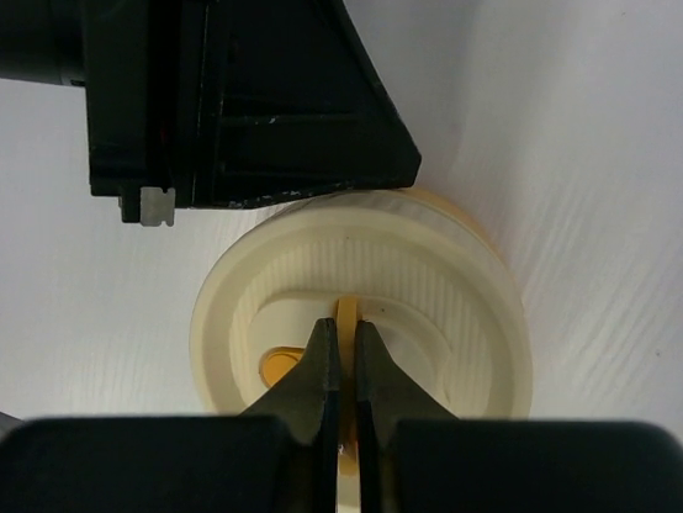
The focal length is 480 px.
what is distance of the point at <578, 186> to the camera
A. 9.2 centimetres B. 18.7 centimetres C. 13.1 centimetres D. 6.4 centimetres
B.
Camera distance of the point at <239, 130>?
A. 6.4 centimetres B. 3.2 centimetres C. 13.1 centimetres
C.
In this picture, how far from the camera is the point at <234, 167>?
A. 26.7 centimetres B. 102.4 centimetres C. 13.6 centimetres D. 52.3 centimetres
C.
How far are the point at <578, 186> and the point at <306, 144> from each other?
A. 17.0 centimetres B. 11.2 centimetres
B.
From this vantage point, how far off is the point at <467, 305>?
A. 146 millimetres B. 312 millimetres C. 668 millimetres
A.
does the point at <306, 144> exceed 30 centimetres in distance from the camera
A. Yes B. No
B.
